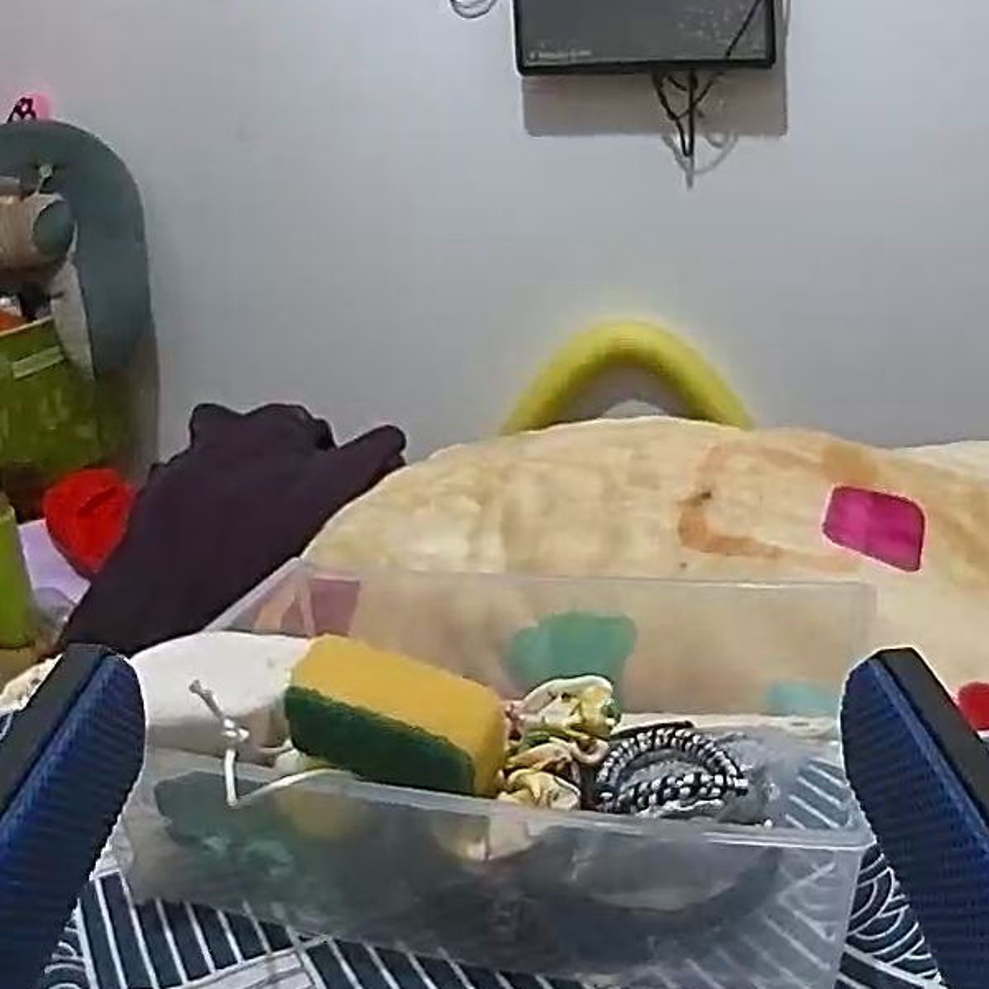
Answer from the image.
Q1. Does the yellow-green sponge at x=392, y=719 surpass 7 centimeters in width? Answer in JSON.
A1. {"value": false}

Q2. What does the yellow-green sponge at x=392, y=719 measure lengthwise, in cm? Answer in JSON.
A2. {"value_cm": 7}

